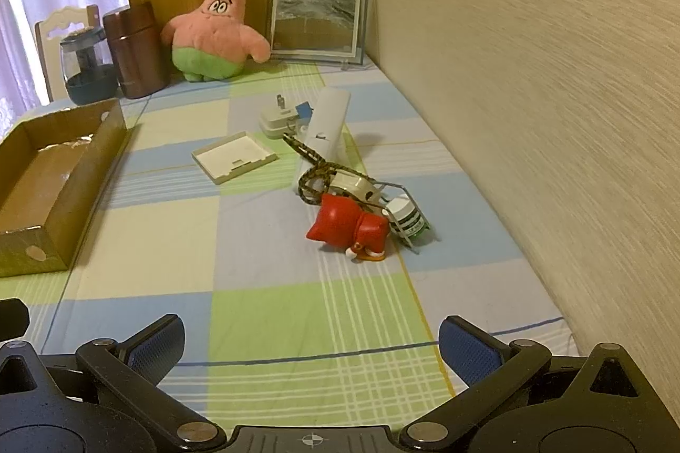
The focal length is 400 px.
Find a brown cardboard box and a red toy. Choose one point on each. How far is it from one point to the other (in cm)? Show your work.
Brown cardboard box: at (19, 217), depth ≈ 44.1 cm
Red toy: at (343, 224), depth ≈ 34.0 cm
Offset in the image plane ≈ 43.6 cm
Depth offset = 44.1 − 34.0 = 10.1 cm
Total distance = √(offset in the image plane² + depth offset²) = √(43.6² + 10.1²) = 44.8 cm
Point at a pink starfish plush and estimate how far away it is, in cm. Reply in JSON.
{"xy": [212, 42], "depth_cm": 65.6}
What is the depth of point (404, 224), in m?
0.342
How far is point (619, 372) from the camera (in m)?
0.064
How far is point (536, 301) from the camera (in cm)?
29.2
